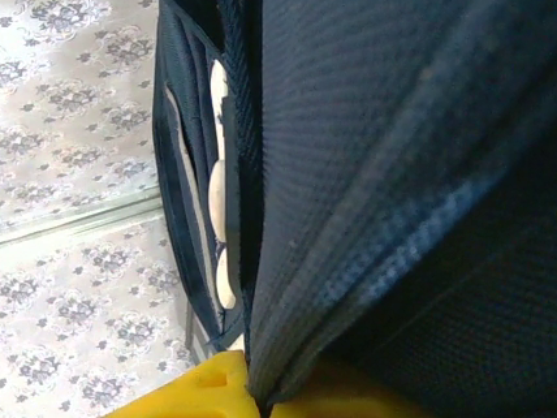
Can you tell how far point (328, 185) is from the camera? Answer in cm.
6.5 centimeters
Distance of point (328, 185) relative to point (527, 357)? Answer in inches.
1.4 inches
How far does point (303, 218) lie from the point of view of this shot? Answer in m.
0.070 meters
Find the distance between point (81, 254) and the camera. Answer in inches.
29.0 inches
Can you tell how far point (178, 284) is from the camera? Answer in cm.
75.0 centimeters
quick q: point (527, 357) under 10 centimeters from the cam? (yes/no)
yes
